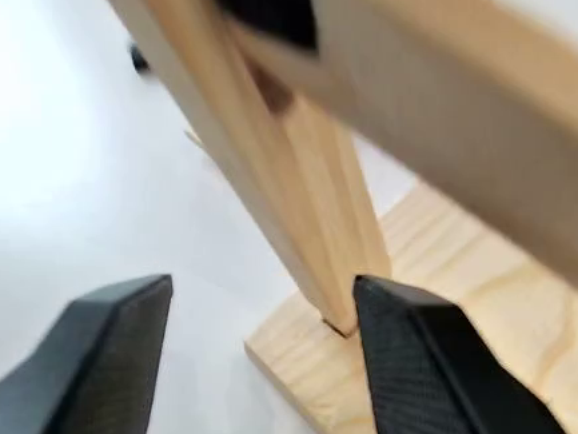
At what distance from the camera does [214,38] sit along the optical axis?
79mm

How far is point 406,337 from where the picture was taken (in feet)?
0.23

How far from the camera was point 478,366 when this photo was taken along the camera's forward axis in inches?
2.45

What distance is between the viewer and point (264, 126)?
0.10 metres

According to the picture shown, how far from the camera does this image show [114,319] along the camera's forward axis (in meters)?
0.07

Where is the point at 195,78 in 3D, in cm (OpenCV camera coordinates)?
(-1.9, -2.7, 8.3)

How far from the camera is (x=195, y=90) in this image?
0.283 feet

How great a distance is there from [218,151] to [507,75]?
0.07 m

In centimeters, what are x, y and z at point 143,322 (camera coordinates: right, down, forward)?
(-2.9, 2.1, 7.7)

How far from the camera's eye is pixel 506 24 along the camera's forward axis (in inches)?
2.35

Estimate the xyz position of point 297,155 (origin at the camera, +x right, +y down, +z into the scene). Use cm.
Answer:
(0.2, -1.6, 10.9)

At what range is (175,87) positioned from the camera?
0.10m

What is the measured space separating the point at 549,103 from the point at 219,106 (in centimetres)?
5.8

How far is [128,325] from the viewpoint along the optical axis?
69mm

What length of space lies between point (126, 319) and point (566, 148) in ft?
0.23
